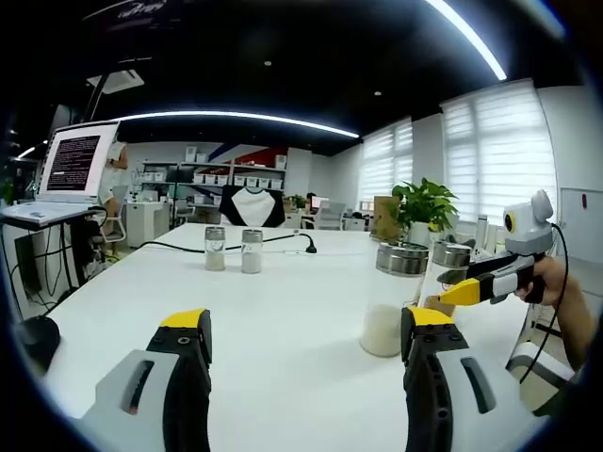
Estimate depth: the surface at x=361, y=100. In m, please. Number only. 2.81
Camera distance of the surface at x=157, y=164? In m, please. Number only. 4.01
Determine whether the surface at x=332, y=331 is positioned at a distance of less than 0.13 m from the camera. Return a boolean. False
